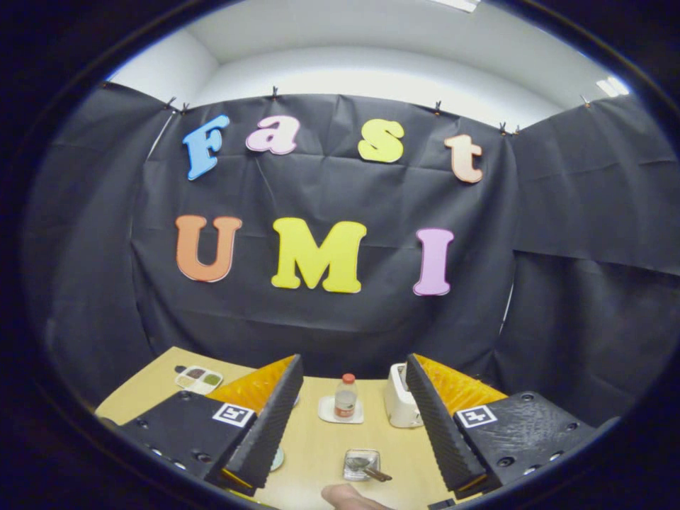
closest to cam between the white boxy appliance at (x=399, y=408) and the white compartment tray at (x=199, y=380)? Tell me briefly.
That would be the white boxy appliance.

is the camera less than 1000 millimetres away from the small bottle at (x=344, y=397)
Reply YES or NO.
YES.

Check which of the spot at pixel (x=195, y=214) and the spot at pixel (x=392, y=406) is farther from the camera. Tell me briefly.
The spot at pixel (x=195, y=214) is further away.

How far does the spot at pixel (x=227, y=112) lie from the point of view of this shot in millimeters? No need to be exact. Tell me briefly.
I'd estimate 793 millimetres.

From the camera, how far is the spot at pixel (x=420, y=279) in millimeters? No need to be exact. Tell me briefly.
It's 843 millimetres away.

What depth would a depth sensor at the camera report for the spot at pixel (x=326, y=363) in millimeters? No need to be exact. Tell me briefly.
Somewhere near 869 millimetres.

